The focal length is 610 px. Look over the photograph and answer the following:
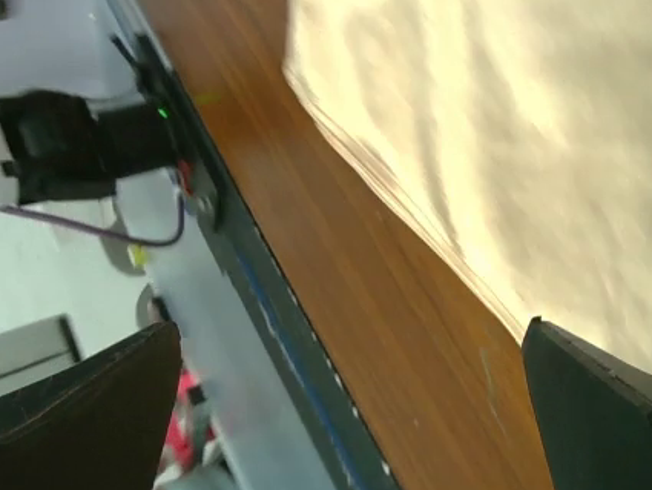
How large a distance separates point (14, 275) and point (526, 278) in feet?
8.414

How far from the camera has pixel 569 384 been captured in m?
0.115

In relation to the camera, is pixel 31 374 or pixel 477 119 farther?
pixel 31 374

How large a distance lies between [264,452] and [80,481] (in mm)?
613

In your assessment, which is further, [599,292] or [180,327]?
[180,327]

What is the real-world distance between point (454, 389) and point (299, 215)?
156mm

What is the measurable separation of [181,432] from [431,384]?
2.928ft

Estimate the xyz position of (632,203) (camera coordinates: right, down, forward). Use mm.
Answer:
(85, -12, 164)

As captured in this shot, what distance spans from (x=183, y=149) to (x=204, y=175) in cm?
4.6

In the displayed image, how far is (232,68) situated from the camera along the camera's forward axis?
1.360 feet

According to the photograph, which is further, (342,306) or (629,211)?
(342,306)

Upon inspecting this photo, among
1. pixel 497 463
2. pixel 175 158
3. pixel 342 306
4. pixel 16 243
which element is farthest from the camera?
pixel 16 243

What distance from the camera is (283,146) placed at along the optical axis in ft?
1.236

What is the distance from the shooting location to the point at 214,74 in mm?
452

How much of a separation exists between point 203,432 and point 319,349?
2.185 ft

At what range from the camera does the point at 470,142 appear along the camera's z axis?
0.218 m

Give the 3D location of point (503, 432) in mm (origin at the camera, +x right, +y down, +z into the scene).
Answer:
(78, 82, 259)

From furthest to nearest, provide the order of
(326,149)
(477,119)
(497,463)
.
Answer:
(326,149) > (497,463) > (477,119)

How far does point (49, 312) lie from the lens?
2445 mm

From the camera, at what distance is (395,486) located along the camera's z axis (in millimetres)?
384

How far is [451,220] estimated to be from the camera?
24.2 cm

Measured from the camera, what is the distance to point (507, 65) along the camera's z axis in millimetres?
190

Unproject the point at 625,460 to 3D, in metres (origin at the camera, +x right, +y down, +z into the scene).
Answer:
(0.047, 0.034, 0.091)
